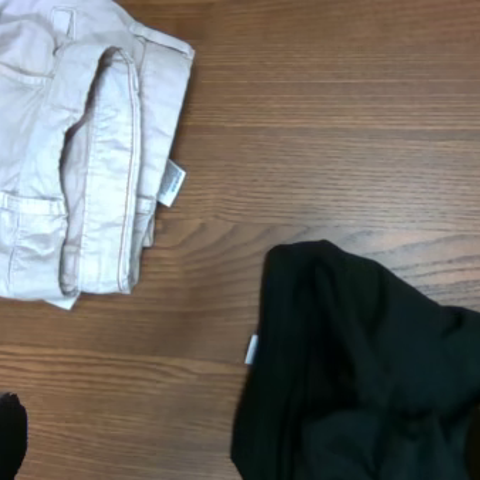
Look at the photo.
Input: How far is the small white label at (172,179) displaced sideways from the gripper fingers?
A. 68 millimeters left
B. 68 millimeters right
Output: A
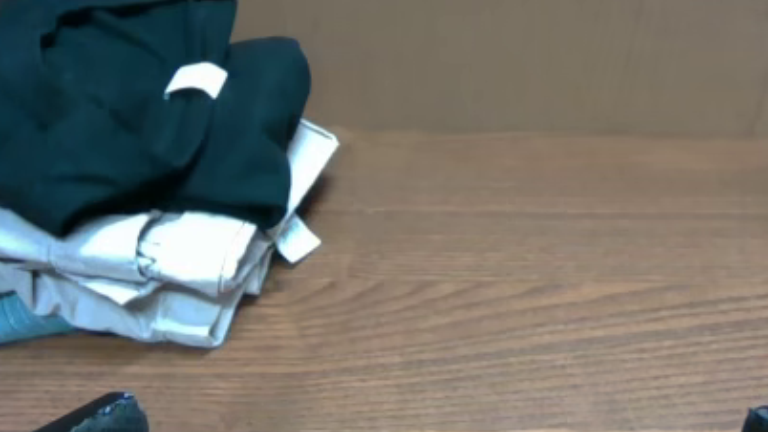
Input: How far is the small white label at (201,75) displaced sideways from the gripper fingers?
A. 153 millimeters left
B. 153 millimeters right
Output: A
